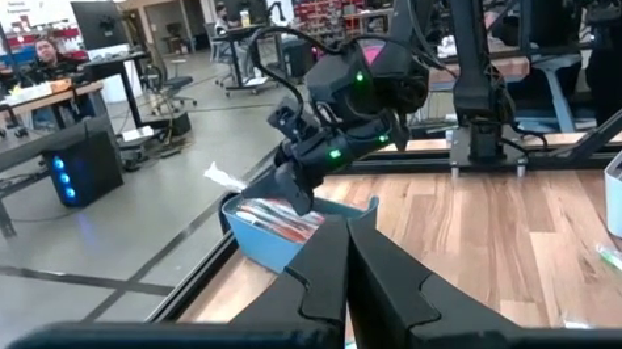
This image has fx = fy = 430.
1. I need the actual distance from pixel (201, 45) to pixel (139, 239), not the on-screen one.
3.93 m
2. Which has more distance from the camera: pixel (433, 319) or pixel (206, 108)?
pixel (206, 108)
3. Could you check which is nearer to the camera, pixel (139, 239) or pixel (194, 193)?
pixel (139, 239)
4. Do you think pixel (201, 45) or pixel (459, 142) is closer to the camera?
pixel (459, 142)
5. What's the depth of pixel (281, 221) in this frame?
0.57 m
